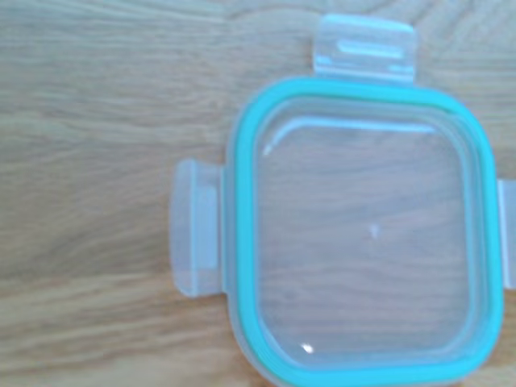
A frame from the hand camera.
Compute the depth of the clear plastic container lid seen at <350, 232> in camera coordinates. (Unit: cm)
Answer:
21.6
